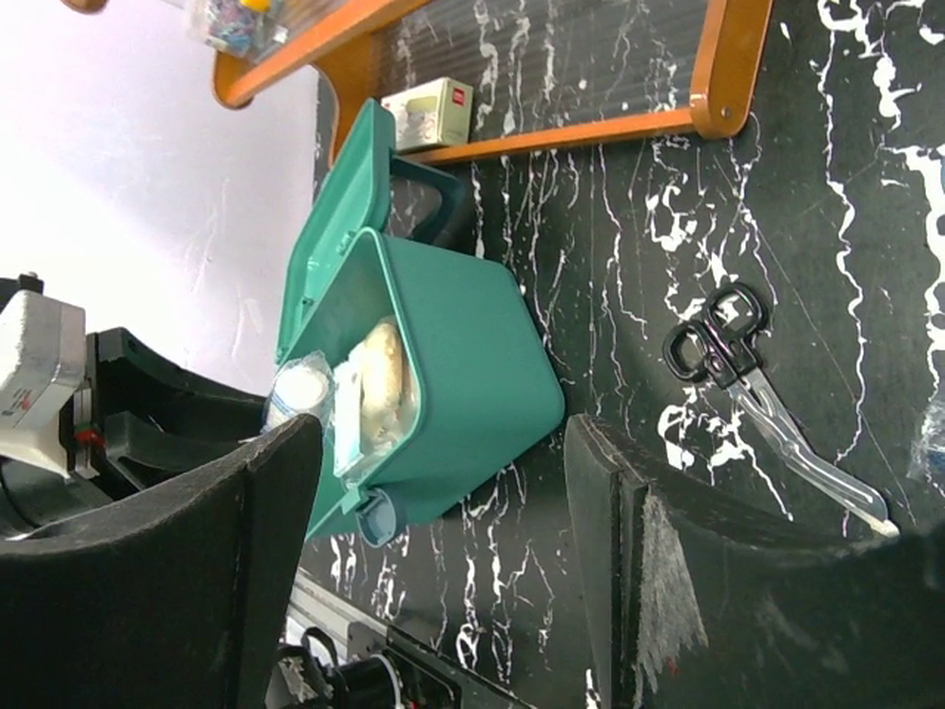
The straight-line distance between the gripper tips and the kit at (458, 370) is 20.2 centimetres.
